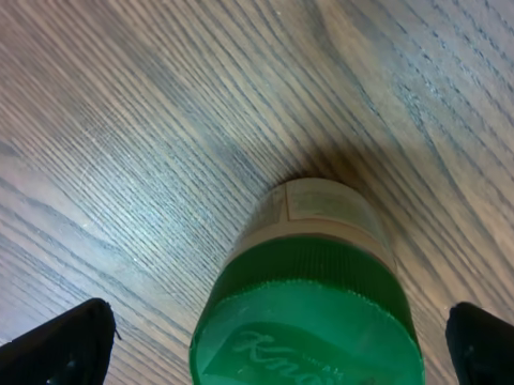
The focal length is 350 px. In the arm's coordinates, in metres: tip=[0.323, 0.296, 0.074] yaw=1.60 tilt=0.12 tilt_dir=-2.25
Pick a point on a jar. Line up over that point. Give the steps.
Jar: at (304, 289)
Going straight down, the gripper lands at: (282, 318)
Offset right in the image ≈ 0.005 m
Offset up in the image ≈ 0.014 m
Image right, in the arm's axes = (cos(yaw), sin(yaw)) = (cos(1.60), sin(1.60)) = (-0.029, 1.000)
Image up, in the arm's axes = (-sin(yaw), cos(yaw)) = (-1.000, -0.029)
Move = offset right * image right + offset up * image up = 0.005 * (-0.029, 1.000) + 0.014 * (-1.000, -0.029) = (-0.014, 0.005) m
Target = tip + move = (0.323, 0.296) + (-0.014, 0.005) = (0.309, 0.301) m
Distance to move = sqrt((-0.014)^2 + 0.005^2) = 0.015 m
Lined up to begin with (within 0.02 m)? 0.015 < 0.02, so yes
